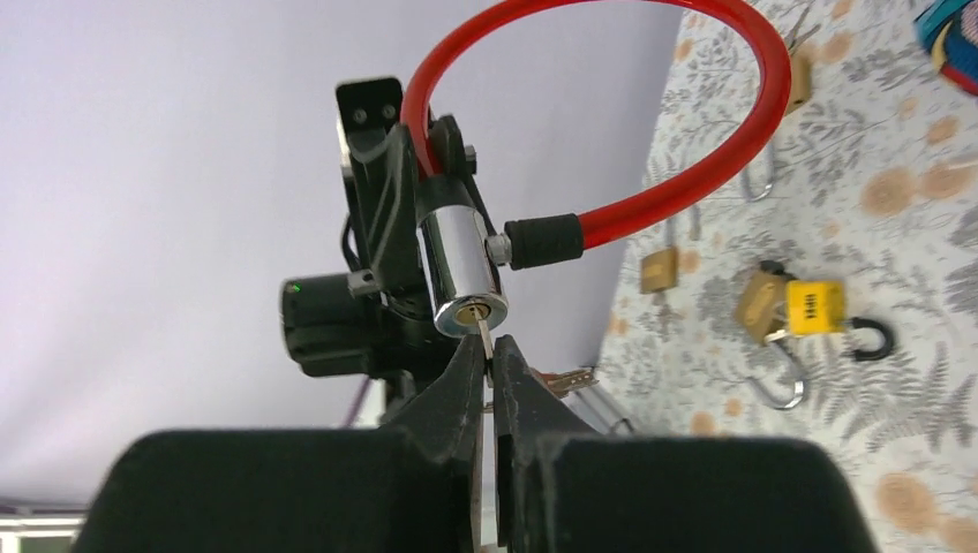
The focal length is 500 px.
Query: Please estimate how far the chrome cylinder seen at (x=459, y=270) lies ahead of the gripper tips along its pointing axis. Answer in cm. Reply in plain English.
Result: The forward distance from the fingertips along the tool axis to the chrome cylinder seen at (x=459, y=270) is 1.9 cm.
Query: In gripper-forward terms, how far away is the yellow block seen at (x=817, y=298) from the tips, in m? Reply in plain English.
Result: The along-axis distance from the fingertips to the yellow block seen at (x=817, y=298) works out to 0.178 m.
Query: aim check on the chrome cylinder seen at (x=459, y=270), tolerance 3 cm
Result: Yes
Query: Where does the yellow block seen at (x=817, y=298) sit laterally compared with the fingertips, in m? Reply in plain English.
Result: The lateral move that lines the hand up with the yellow block seen at (x=817, y=298) is 0.276 m to the right.
